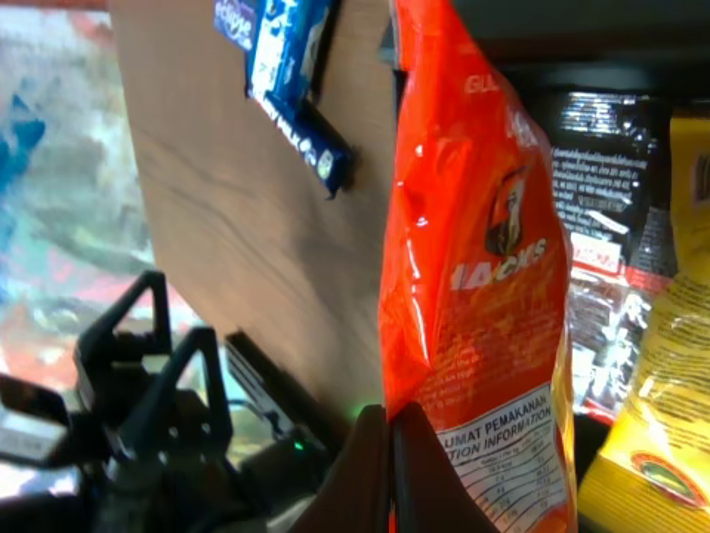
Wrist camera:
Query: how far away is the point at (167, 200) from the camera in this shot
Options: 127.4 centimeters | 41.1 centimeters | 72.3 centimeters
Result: 72.3 centimeters
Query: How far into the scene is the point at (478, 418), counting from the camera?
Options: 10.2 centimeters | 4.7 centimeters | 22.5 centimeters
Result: 10.2 centimeters
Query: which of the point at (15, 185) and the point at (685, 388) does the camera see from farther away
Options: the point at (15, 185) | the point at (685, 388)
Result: the point at (15, 185)
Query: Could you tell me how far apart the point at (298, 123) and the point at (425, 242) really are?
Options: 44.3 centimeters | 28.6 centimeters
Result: 28.6 centimeters
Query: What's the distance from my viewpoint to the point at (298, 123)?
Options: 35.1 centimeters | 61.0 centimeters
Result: 35.1 centimeters
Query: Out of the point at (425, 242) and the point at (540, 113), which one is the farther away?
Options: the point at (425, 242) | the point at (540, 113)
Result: the point at (540, 113)
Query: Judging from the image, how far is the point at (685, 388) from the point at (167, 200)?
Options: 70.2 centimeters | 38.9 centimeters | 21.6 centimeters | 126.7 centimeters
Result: 70.2 centimeters
